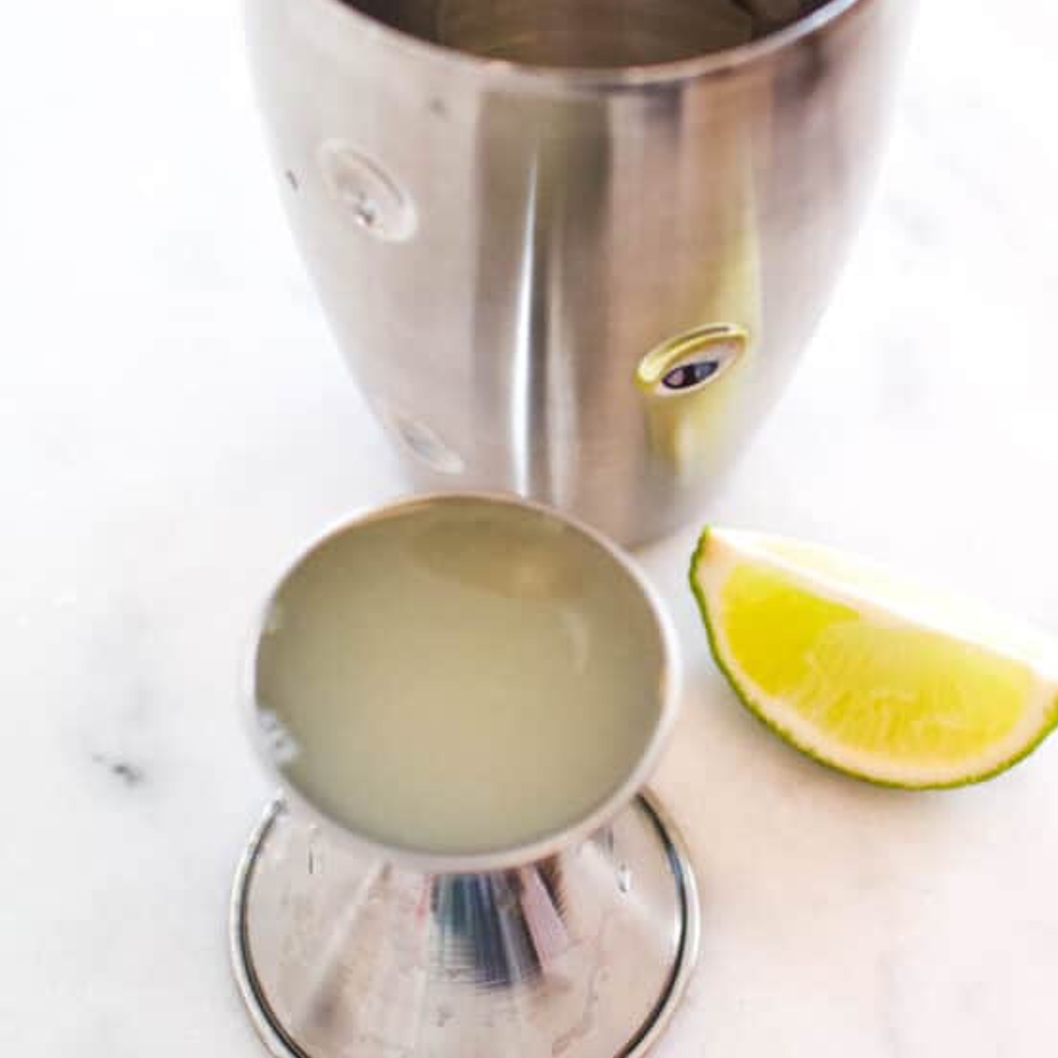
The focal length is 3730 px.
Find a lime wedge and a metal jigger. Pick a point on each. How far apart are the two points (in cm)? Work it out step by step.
Lime wedge: pixel (876, 662), depth ≈ 52.6 cm
Metal jigger: pixel (468, 940), depth ≈ 49.3 cm
Difference in the image plane ≈ 6.6 cm
Depth difference = 52.6 - 49.3 = 3.3 cm
Distance = √(difference in the image plane² + depth difference²) = √(6.6² + 3.3²) = 7.4 cm
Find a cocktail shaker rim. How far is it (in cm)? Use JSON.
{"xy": [595, 73], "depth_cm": 47.6}
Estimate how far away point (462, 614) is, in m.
0.486
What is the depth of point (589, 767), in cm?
47.2
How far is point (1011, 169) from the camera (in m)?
0.623
